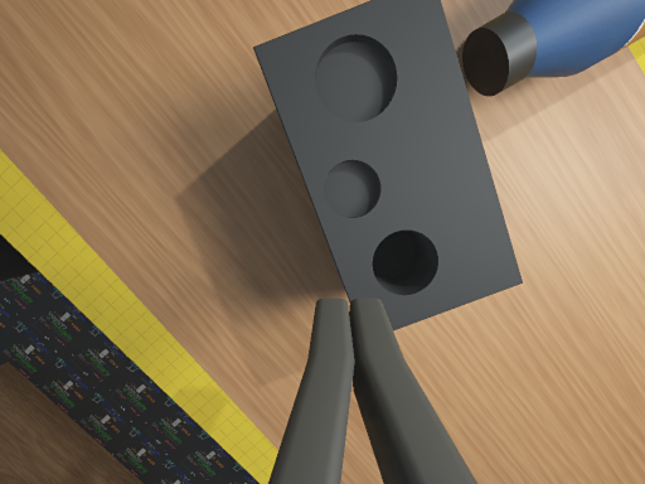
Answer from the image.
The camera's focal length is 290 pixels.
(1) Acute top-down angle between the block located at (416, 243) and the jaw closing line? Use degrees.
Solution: 69 degrees
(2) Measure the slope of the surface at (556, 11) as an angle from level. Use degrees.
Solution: 26 degrees
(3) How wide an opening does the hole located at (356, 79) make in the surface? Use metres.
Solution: 0.03 meters
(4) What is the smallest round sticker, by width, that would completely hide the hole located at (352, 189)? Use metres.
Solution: 0.02 meters
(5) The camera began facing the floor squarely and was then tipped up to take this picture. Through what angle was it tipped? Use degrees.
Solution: 7 degrees
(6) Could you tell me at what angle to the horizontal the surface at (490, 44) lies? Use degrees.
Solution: 90 degrees
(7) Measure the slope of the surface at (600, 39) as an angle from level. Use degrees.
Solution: 52 degrees
